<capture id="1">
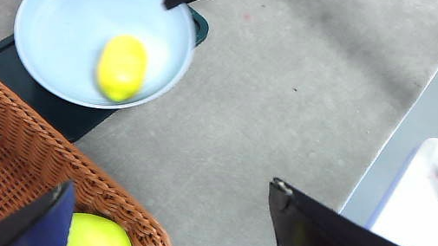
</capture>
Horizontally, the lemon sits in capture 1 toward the left.
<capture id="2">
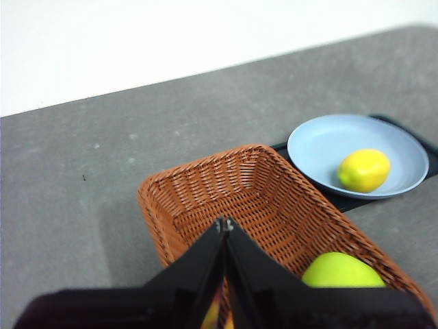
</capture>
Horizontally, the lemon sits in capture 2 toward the right.
